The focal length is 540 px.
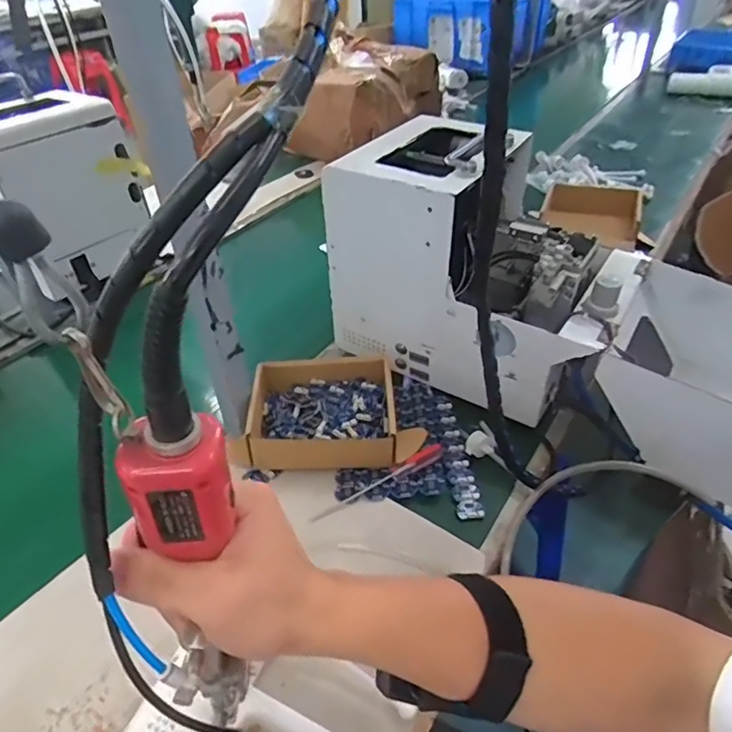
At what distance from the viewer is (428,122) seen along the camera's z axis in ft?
2.388

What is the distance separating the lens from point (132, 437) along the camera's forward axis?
211 mm

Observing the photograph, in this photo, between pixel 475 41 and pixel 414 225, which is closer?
pixel 414 225

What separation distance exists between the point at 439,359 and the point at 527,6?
1.646m

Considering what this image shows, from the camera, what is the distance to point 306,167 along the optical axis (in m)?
1.303

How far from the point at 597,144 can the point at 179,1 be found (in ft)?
3.526

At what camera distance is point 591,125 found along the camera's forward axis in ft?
4.751

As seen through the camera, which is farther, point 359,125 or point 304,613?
point 359,125

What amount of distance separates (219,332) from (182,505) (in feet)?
1.185

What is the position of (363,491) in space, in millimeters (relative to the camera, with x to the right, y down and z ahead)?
(-3, 137, 592)

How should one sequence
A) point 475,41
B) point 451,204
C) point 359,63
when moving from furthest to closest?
point 475,41 > point 359,63 > point 451,204

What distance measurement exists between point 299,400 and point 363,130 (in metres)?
0.799

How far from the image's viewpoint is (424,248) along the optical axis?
59.0 centimetres

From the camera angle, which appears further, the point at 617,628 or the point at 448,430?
the point at 448,430

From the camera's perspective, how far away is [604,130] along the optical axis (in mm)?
1447

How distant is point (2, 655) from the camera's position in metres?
0.468

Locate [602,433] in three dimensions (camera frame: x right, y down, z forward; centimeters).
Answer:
(27.4, 7.9, 63.1)

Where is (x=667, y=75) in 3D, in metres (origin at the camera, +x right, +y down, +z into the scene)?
(0.992, -0.957, 1.791)

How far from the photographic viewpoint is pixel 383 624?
295 mm

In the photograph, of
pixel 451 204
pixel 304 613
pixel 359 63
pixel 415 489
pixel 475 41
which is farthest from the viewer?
pixel 475 41

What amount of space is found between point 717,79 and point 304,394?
8.312 ft

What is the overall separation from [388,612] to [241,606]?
3.42 inches

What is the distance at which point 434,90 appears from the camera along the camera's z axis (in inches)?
51.93
